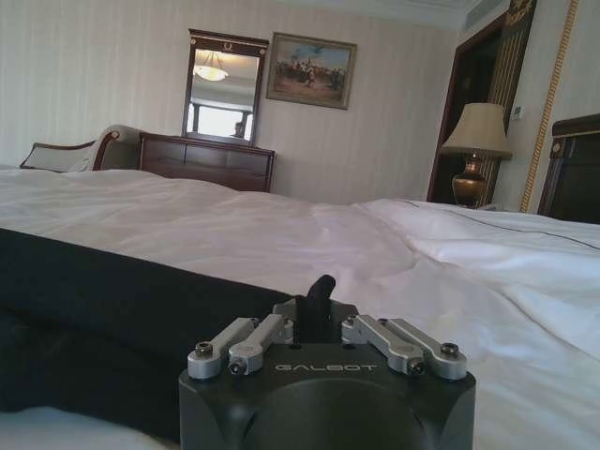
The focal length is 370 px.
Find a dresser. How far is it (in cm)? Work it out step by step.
Position in the image: (240, 168)
Edges: (141, 151), (272, 173)
Apparent size = sqrt((272 - 141)^2 + (173 - 151)^2) = 133 px
Real size: about 114.0 cm
Distance from the camera = focal length * real size / apparent size = 370 * 114.0 / 133 = 317.1 cm
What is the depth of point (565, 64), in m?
1.993
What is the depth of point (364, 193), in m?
3.715
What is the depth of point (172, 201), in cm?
91.2
